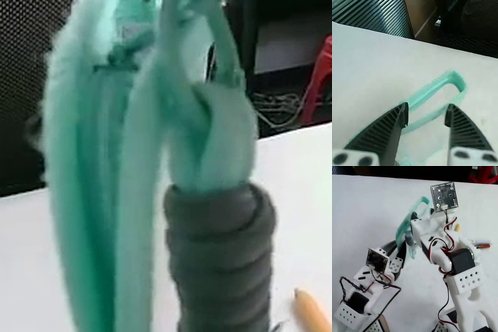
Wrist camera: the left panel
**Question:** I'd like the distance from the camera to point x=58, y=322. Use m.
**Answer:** About 0.367 meters.

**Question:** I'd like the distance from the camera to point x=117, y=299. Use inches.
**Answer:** About 4.2 inches.

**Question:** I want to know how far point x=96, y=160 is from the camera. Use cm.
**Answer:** About 10.7 centimeters.

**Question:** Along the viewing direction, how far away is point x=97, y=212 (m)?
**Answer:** About 0.107 meters.

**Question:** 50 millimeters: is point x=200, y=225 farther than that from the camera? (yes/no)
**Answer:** Yes.

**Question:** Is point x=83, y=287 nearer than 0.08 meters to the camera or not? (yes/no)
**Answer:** No.

